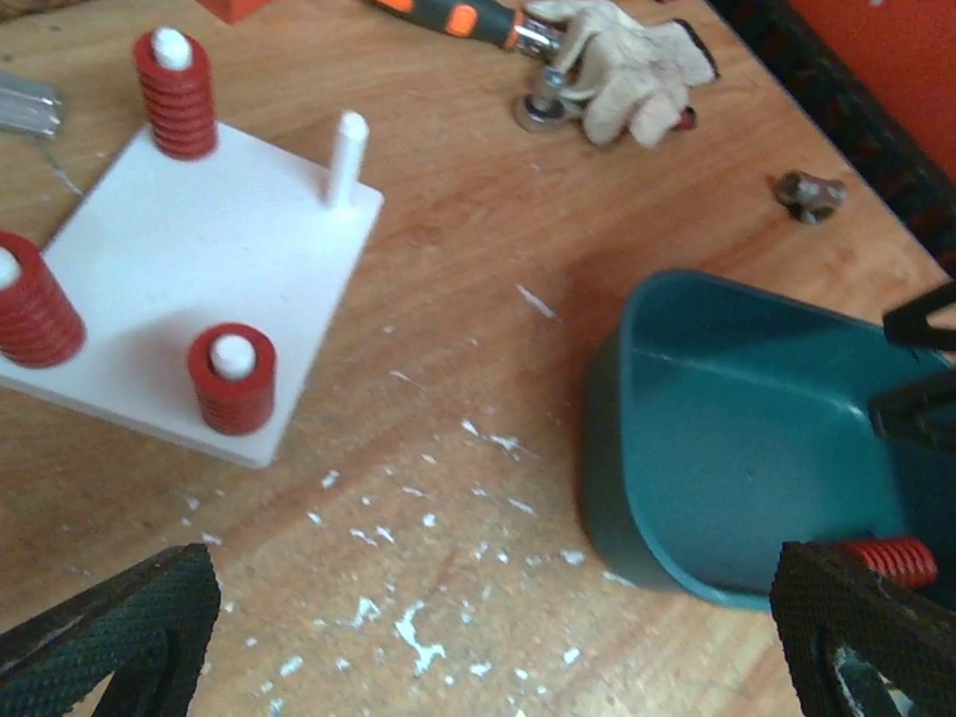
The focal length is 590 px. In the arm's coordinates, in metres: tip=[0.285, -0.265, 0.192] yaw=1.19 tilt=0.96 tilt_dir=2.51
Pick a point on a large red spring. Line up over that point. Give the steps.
Large red spring: at (41, 327)
Spot straight below the gripper: (353, 626)
Gap right in the image ≈ -0.128 m
Gap up in the image ≈ 0.093 m
Image right, in the arm's axes = (cos(yaw), sin(yaw)) = (cos(1.19), sin(1.19)) = (0.372, 0.928)
Image up, in the arm's axes = (-sin(yaw), cos(yaw)) = (-0.928, 0.372)
Move = gap right × image right + gap up × image up = -0.128 × (0.372, 0.928) + 0.093 × (-0.928, 0.372) = (-0.134, -0.084) m
Target = tip + move = (0.285, -0.265) + (-0.134, -0.084) = (0.151, -0.349) m
Distance to move = √((-0.134)² + (-0.084)²) = 0.158 m
Already lined up (within 0.02 m)? 0.158 ≥ 0.02, so no
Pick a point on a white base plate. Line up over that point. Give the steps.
White base plate: at (174, 250)
Spot straight below the gripper: (353, 626)
Gap right in the image ≈ -0.101 m
Gap up in the image ≈ 0.156 m
Image right, in the arm's axes = (cos(yaw), sin(yaw)) = (cos(1.19), sin(1.19)) = (0.372, 0.928)
Image up, in the arm's axes = (-sin(yaw), cos(yaw)) = (-0.928, 0.372)
Move = gap right × image right + gap up × image up = -0.101 × (0.372, 0.928) + 0.156 × (-0.928, 0.372) = (-0.182, -0.036) m
Target = tip + move = (0.285, -0.265) + (-0.182, -0.036) = (0.103, -0.301) m
Distance to move = √((-0.182)² + (-0.036)²) = 0.186 m
Already lined up (within 0.02 m)? 0.186 ≥ 0.02, so no
